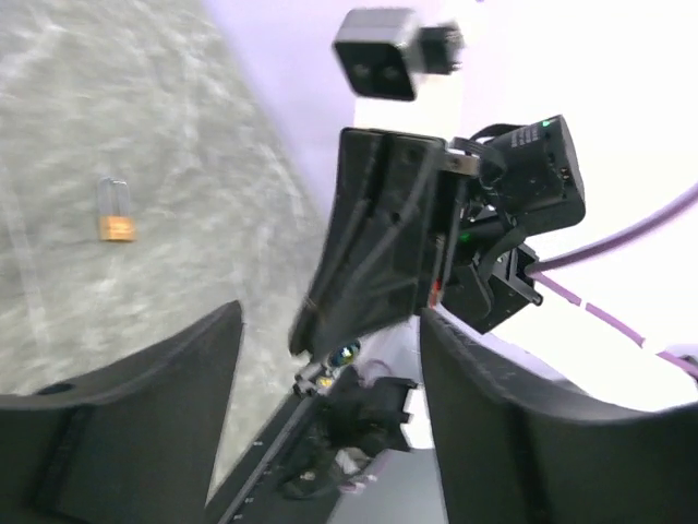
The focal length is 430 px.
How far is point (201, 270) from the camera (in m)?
0.525
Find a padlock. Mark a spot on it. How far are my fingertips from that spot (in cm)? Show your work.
Where the fingertips would meet: pixel (330, 315), depth ≈ 14.9 cm
Padlock: pixel (117, 228), depth ≈ 45.3 cm
Forward = object depth - fingertip depth = 45.3 - 14.9 = 30.4 cm
Right of the fingertips ≈ -24.0 cm
Down from the fingertips ≈ -5.6 cm
Distance = √(forward² + right² + down²) = √(30.4² + (-24.0)² + (-5.6)²) = 39.1 cm
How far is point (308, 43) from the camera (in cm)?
65.0
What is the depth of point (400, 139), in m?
0.218
